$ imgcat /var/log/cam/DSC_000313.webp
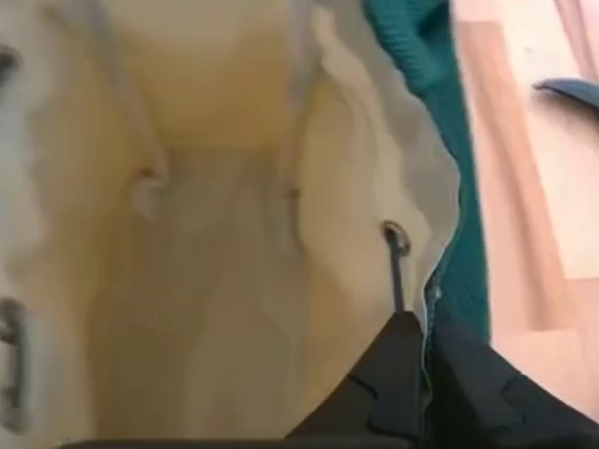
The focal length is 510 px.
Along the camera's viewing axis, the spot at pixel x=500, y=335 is 23 centimetres out.
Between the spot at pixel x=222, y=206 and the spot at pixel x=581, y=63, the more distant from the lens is the spot at pixel x=581, y=63.
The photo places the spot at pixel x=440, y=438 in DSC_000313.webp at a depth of 8 centimetres.
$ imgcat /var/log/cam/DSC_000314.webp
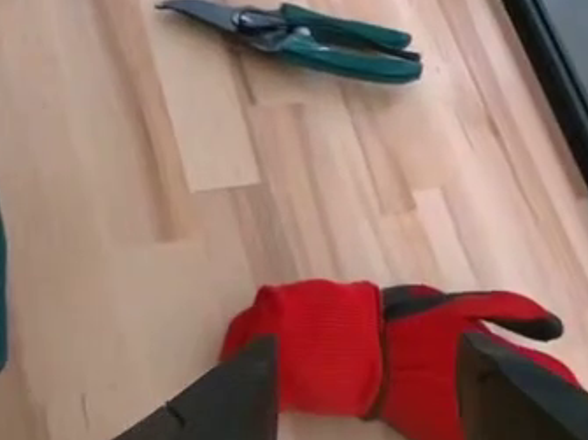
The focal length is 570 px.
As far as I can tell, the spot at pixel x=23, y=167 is 29 centimetres from the camera.
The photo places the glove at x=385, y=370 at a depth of 26 centimetres.
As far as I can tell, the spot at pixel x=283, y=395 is 25 centimetres from the camera.
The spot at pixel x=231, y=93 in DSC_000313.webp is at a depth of 24 centimetres.
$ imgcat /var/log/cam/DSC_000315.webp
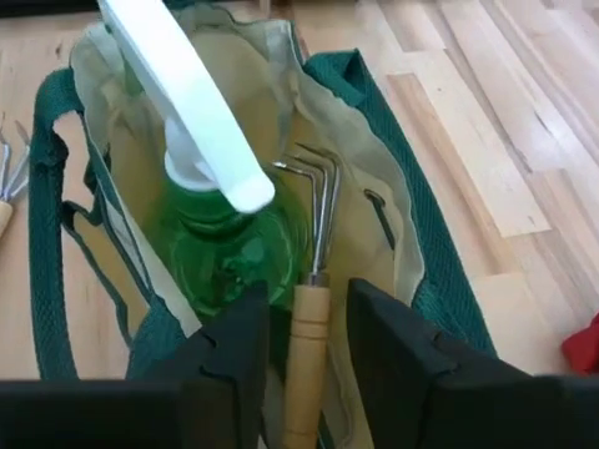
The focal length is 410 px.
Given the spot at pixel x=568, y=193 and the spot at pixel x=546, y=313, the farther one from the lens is the spot at pixel x=568, y=193.
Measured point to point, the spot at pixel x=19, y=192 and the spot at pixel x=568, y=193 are 42 centimetres apart.
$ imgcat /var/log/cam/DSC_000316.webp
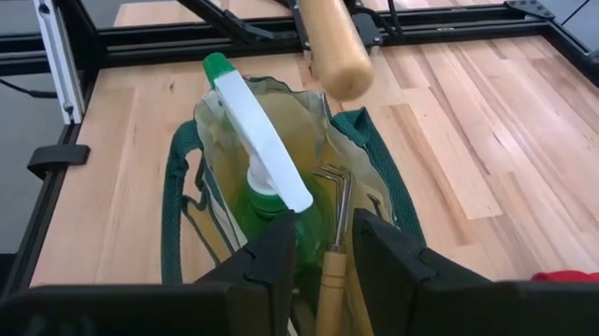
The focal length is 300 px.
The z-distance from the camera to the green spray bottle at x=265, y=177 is 15 centimetres.
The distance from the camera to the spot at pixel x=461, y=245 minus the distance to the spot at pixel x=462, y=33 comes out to -19 centimetres.
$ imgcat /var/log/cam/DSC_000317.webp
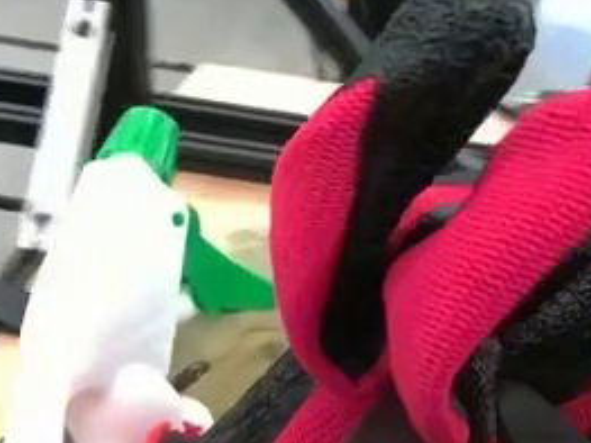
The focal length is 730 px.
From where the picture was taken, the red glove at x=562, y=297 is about 9 centimetres away.
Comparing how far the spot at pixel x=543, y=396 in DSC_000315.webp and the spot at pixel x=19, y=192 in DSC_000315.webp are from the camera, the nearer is the spot at pixel x=543, y=396 in DSC_000315.webp.
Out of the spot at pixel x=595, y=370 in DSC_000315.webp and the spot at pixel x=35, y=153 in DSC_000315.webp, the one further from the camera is the spot at pixel x=595, y=370 in DSC_000315.webp.
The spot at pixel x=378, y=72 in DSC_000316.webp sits 45 centimetres from the camera.
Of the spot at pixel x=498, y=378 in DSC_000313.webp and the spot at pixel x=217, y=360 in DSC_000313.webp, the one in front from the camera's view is the spot at pixel x=498, y=378 in DSC_000313.webp.
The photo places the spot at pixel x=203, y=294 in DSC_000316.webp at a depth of 3 centimetres.
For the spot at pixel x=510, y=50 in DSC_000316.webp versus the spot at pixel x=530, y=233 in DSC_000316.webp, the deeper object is the spot at pixel x=510, y=50 in DSC_000316.webp.
